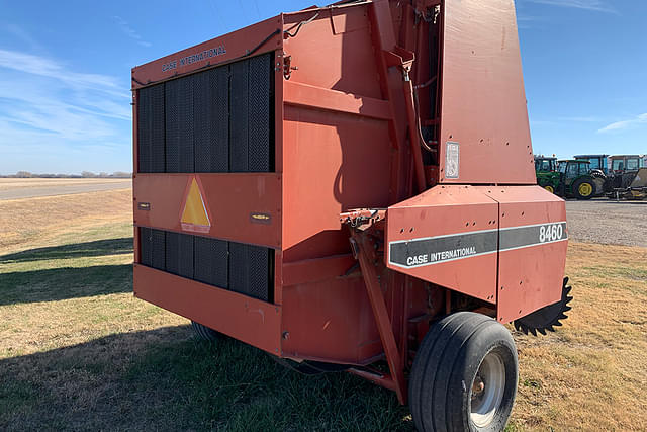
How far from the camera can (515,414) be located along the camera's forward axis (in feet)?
11.5

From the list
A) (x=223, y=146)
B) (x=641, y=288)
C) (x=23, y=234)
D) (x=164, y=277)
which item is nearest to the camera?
(x=223, y=146)

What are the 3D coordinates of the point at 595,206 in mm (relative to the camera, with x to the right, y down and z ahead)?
(13651, -456, 23297)

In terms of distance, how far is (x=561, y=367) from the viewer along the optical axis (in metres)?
4.30

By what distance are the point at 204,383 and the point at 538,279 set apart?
2858 millimetres

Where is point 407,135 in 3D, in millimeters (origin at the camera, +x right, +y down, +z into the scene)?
(576, -552, 3172)

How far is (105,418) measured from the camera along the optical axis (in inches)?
133

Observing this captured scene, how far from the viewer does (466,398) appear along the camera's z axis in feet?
8.96

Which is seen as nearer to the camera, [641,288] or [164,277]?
[164,277]

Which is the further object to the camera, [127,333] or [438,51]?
[127,333]

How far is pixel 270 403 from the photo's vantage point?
3471 mm

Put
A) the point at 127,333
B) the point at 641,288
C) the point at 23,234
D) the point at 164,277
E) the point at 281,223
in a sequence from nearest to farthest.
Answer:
1. the point at 281,223
2. the point at 164,277
3. the point at 127,333
4. the point at 641,288
5. the point at 23,234

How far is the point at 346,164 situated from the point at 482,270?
121 centimetres

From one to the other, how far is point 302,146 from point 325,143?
165mm

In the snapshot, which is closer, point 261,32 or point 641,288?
point 261,32

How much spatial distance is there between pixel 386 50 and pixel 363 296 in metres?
1.62

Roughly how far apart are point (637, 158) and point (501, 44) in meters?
40.4

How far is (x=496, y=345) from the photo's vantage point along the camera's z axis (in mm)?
2998

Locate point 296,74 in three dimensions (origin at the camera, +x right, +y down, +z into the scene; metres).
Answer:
(-0.15, -0.79, 2.61)

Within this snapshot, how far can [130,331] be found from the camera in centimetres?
525

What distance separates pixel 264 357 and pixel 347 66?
9.00 feet

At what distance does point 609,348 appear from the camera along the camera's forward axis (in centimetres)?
479

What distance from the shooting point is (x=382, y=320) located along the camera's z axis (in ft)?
9.49
